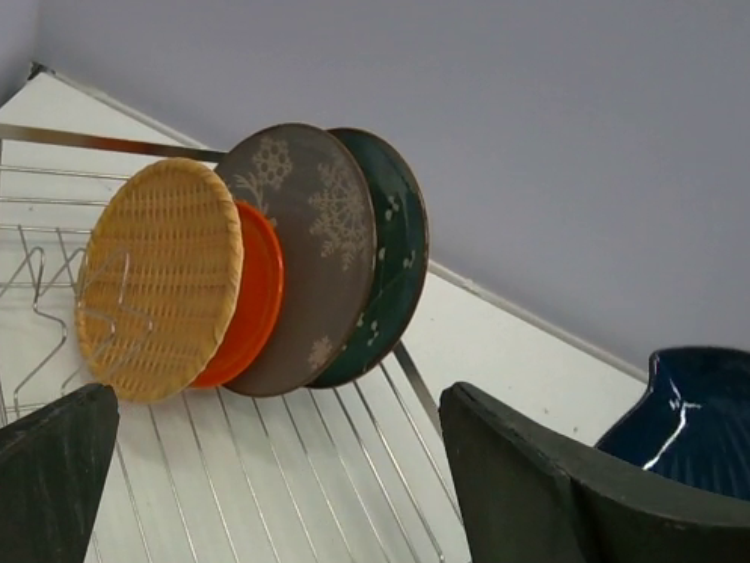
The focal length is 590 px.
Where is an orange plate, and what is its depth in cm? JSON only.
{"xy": [261, 283], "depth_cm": 42.7}
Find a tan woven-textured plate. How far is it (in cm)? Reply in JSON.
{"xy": [165, 251], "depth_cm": 42.2}
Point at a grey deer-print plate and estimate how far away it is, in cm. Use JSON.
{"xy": [288, 169], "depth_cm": 45.9}
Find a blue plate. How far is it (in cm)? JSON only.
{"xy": [700, 429], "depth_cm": 36.9}
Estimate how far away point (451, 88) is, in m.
0.641
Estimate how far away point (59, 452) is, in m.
0.115
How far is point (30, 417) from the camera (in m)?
0.116
